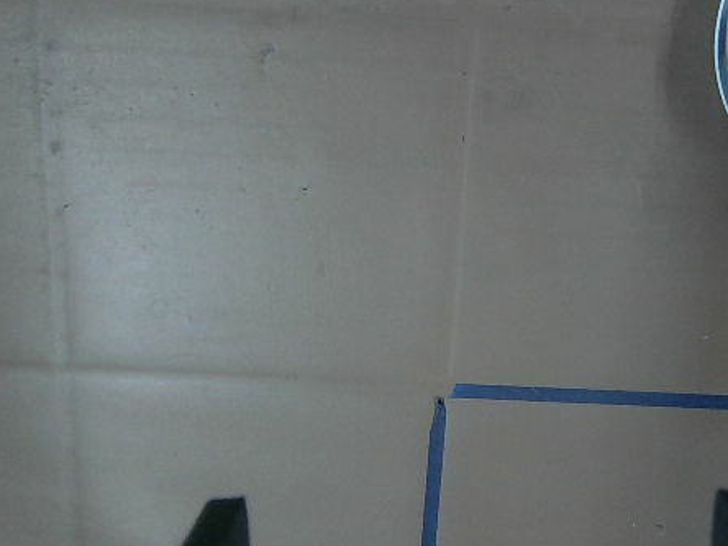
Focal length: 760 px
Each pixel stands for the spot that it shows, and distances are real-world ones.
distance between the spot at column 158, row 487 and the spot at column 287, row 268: 18.0 centimeters
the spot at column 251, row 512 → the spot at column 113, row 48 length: 31.3 centimeters
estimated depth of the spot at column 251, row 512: 53.2 centimeters
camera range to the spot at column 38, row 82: 45.3 centimeters
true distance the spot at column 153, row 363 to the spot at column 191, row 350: 2.6 centimeters
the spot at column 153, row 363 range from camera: 50.2 centimeters
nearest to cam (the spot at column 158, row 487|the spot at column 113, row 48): the spot at column 113, row 48
